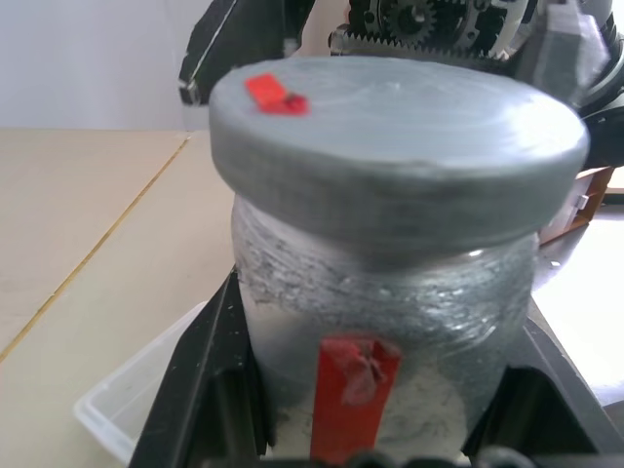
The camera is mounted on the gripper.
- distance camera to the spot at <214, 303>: 0.07 m
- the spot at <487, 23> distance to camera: 0.11 m
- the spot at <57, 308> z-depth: 0.30 m
